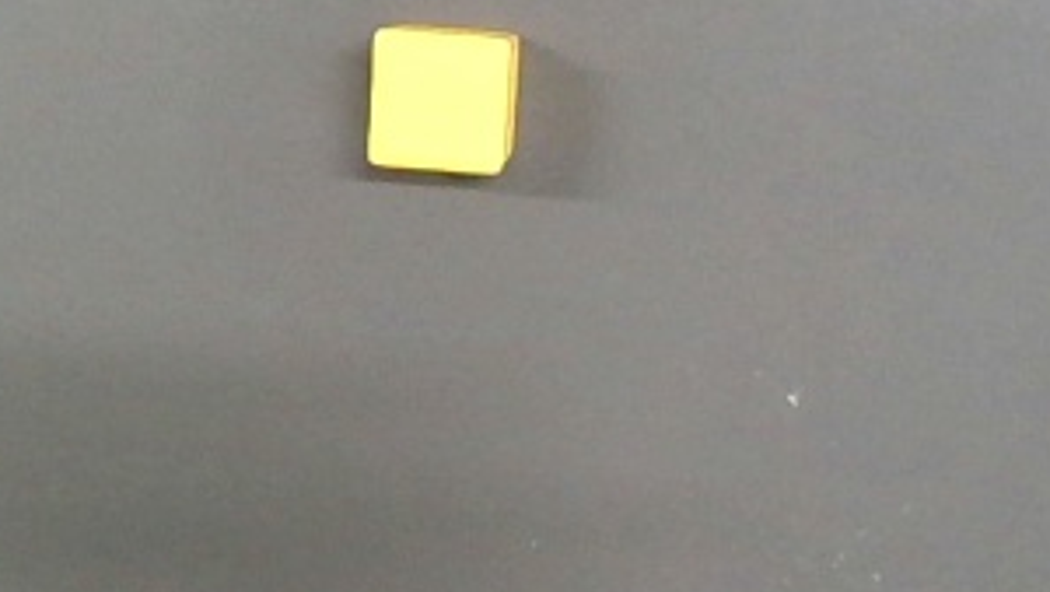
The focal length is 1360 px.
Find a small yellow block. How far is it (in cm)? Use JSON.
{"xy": [442, 99], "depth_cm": 49.2}
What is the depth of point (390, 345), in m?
0.563
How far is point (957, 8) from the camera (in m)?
0.521
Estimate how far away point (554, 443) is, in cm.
56.6
